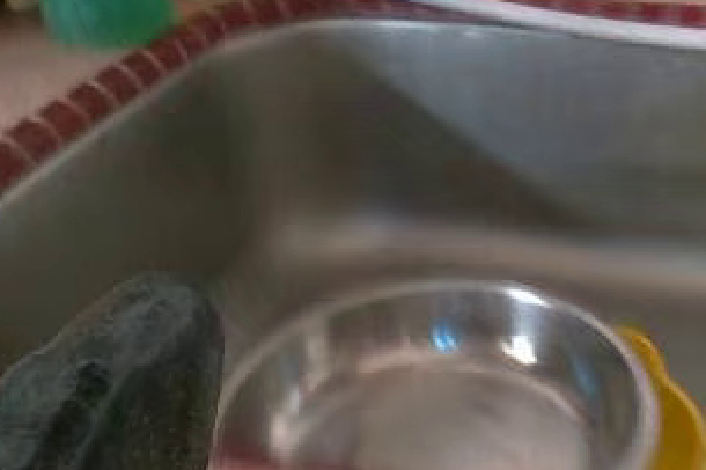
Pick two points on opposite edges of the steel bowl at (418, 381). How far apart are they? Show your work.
Physical span ~ 16.7 cm
Edge pixels: (254, 348), (656, 429)
Span in pixels = sqrt((656 - 254)**2 + (429 - 348)**2) = 410 px
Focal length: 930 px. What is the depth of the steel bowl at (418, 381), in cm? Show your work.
Depth = focal length * physical span / span in pixels = 930 * 16.7 / 410 = 37.9 cm
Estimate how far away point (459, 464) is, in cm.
36.4
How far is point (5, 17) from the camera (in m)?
0.489
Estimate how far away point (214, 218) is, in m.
0.494
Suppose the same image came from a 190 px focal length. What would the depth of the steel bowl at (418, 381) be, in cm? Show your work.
Depth = focal length * physical span / span in pixels = 190 * 16.7 / 410 = 7.7 cm
